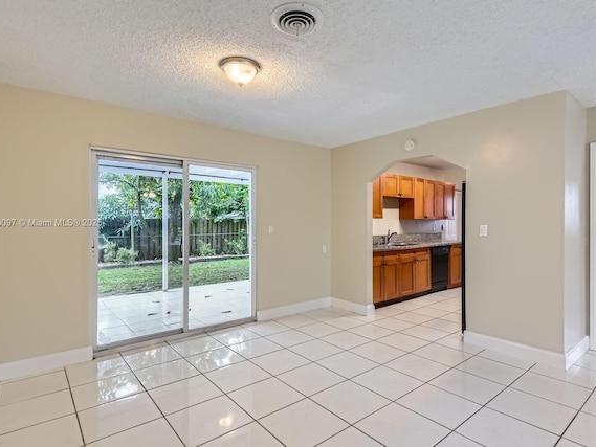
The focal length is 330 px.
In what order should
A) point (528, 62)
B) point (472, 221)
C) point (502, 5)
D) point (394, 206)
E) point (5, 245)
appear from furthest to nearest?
1. point (394, 206)
2. point (472, 221)
3. point (5, 245)
4. point (528, 62)
5. point (502, 5)

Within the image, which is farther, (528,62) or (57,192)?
(57,192)

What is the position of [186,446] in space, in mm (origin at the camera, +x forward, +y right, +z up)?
(2024, -676, -1361)

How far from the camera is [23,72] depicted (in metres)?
2.75

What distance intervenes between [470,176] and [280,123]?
2313mm

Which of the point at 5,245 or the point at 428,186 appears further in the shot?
the point at 428,186

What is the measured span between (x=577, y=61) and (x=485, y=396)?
267 cm

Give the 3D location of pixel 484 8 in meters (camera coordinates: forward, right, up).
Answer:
(1.86, 1.06, 1.22)

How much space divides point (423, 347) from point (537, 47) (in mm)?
2901

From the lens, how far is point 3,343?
2.94 m

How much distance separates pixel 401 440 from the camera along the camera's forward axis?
6.72 ft

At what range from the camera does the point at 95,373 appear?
304cm

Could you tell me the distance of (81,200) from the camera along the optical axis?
11.0ft

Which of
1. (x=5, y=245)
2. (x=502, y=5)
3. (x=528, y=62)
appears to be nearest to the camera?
(x=502, y=5)

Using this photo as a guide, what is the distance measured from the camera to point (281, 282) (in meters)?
4.85

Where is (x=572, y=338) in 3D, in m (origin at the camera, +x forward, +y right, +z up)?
(3.17, 2.69, -1.13)

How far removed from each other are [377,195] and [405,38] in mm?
3764

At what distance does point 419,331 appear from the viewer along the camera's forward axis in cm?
409

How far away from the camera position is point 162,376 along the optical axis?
2961 mm

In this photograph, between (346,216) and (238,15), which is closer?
(238,15)

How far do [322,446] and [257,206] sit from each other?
3.14 metres

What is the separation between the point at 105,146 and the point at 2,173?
864mm

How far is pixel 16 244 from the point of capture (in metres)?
3.03
